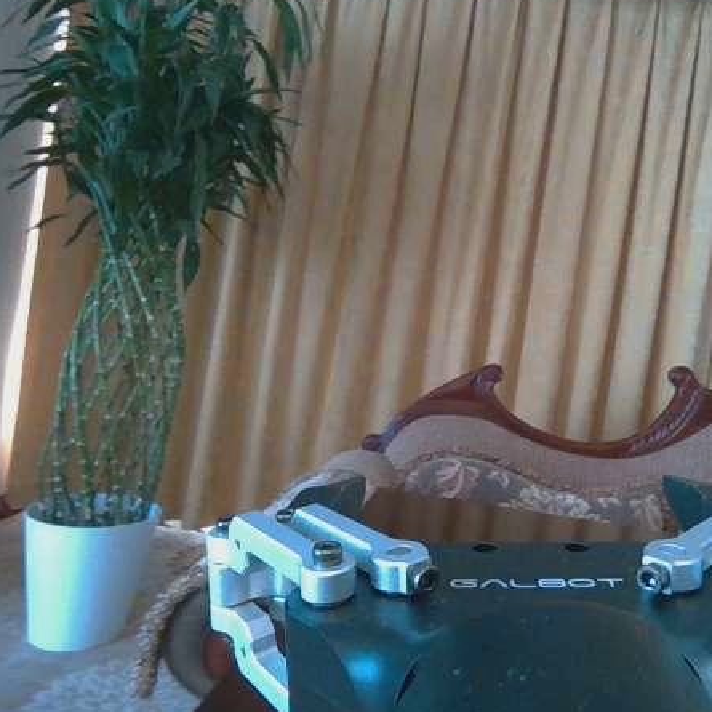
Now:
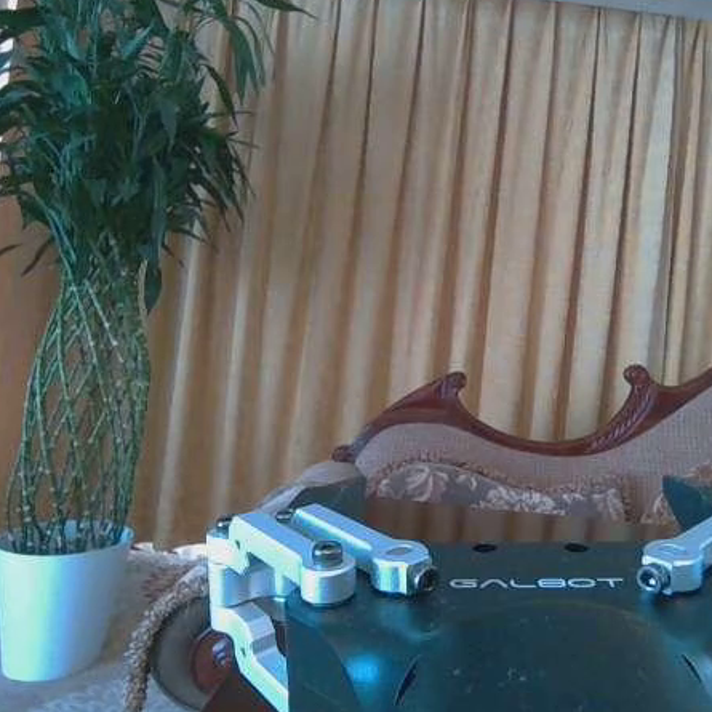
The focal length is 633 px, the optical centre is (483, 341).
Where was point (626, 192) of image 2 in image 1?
[678, 186]
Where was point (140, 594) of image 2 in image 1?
[165, 571]
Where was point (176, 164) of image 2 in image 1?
[219, 139]
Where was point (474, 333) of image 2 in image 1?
[513, 326]
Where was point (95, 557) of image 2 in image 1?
[121, 532]
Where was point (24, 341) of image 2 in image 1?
[67, 313]
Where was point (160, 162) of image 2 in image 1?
[203, 137]
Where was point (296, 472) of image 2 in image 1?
[325, 459]
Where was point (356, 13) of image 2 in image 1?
out of view
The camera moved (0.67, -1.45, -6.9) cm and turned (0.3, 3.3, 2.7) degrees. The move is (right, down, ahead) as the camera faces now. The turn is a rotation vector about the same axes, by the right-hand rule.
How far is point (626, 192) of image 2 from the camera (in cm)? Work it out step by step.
Same point in image 1: (678, 186)
Lens distortion: small
Corrected for the turn = (678, 186) rotated by (-0.3, -3.3, -2.7) degrees = (631, 184)
Parallax in y = 184 - 192 = -8 px, too small to triangulate
Estimated depth ~ 241.9 cm
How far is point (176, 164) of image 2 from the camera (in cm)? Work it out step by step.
Same point in image 1: (219, 139)
Lens distortion: small
Corrected for the turn = (219, 139) rotated by (-0.3, -3.3, -2.7) degrees = (166, 151)
Parallax in y = 151 - 164 = -13 px
Pixels from centre = 151 - 341 = -190 px
Depth = (focal length * move down - pixels from centre * move ahead) / parallax = (633 * (-1.45) - (-190) * (-6.9)) / (-13) = (-917.85 - 1311) / (-13) = -2228.85 / (-13) = 171.4 cm
